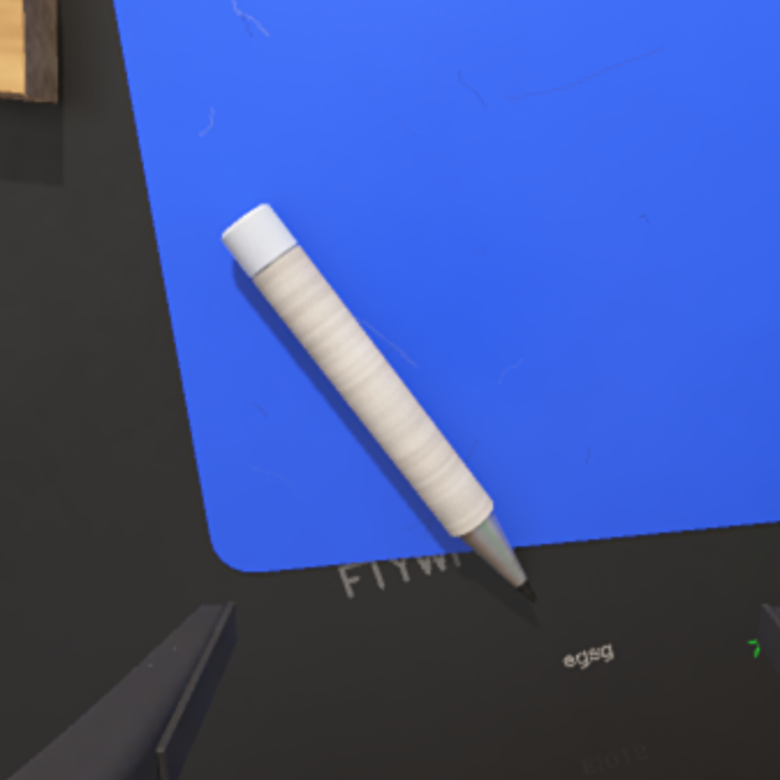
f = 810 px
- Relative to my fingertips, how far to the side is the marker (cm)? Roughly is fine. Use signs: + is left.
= +3
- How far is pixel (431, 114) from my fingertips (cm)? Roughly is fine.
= 15
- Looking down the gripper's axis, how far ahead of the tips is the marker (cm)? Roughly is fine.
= 11
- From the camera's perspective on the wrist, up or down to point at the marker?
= up
